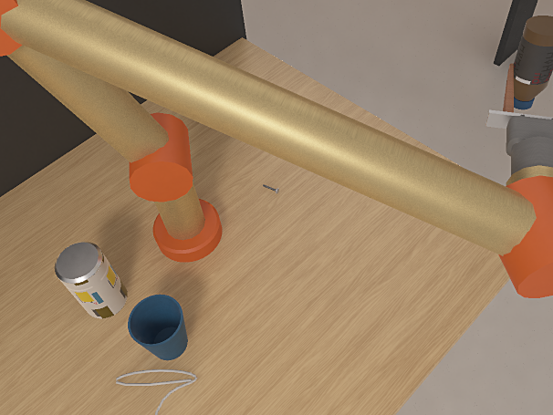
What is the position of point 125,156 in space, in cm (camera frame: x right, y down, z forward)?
(-19.3, -6.5, 68.5)

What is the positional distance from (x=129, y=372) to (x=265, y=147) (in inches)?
17.04

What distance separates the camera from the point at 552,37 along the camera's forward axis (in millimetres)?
657

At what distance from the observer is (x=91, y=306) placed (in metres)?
0.775

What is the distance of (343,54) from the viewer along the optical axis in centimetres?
255.7

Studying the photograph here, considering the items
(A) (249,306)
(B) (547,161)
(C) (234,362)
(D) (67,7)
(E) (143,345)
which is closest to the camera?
(D) (67,7)

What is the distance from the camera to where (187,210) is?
0.791 meters

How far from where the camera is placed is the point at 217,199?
0.929 metres

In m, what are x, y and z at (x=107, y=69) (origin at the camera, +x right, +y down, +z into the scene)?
(-0.157, -0.127, 0.495)

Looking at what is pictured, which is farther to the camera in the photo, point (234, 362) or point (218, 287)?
point (218, 287)

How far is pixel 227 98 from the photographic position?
1.599 feet

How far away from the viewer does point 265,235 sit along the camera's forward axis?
2.876ft

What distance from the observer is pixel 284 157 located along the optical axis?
51.2cm

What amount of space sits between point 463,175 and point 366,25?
235.5cm

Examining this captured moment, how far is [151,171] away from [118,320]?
261mm

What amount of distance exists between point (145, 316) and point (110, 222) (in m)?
0.235

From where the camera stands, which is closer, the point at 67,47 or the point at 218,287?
the point at 67,47
